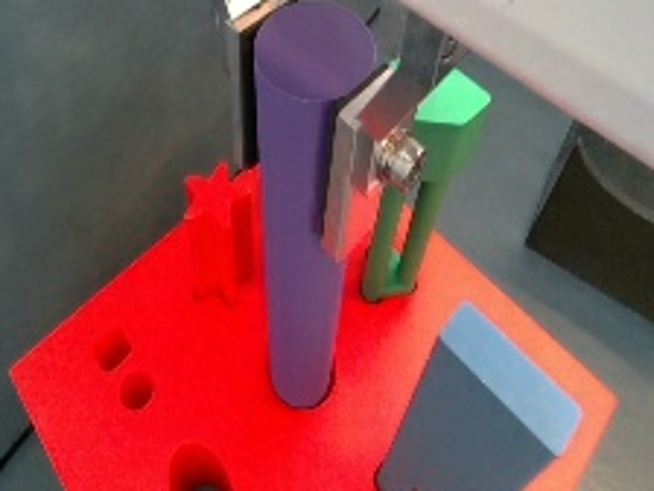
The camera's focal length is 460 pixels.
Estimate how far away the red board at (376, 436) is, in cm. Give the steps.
Actual size ≈ 28.0 cm
Edge pixels: (42, 436), (599, 436)
Size in pixels = 599 - 42 = 557 px
Distance from the camera = focal length * actual size / size in pixels = 460 * 28.0 / 557 = 23.1 cm
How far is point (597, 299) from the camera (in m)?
0.33
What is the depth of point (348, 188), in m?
0.12
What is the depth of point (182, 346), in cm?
25.1
